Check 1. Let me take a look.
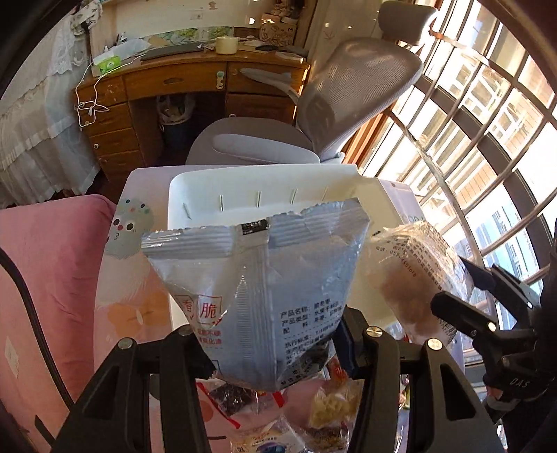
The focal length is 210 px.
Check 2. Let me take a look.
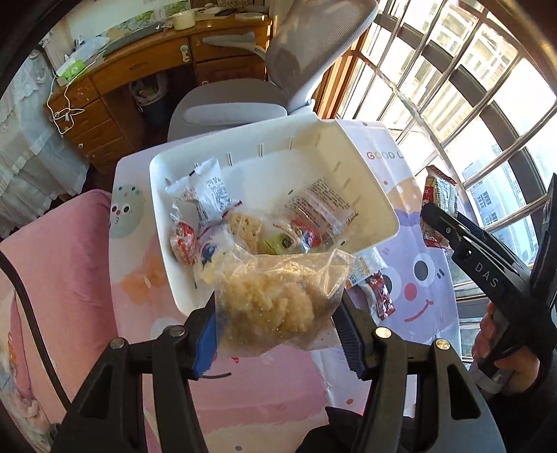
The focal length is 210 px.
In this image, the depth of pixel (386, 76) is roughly 464 mm.
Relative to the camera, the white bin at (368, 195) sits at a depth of 317 mm.
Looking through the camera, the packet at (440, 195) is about 157 mm away.
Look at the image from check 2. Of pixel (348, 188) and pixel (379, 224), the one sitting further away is pixel (348, 188).
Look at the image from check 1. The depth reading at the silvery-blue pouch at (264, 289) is 62 mm.
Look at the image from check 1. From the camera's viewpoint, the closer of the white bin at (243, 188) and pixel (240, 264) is pixel (240, 264).
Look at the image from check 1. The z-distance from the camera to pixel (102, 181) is 1052 mm.
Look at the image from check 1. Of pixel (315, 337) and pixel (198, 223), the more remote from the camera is pixel (198, 223).
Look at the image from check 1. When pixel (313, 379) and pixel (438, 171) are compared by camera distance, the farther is pixel (438, 171).
